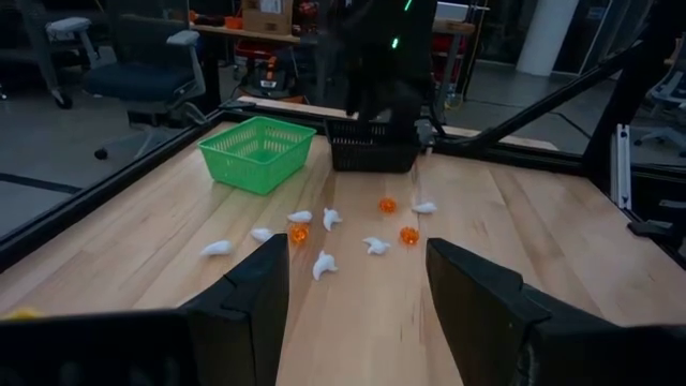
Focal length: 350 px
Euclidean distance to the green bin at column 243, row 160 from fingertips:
37.1cm.
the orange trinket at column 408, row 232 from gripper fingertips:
33.2cm.
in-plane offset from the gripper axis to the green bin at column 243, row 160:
14.2cm left and 5.3cm down.
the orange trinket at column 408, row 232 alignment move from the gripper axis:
6.8cm right and 13.4cm down.
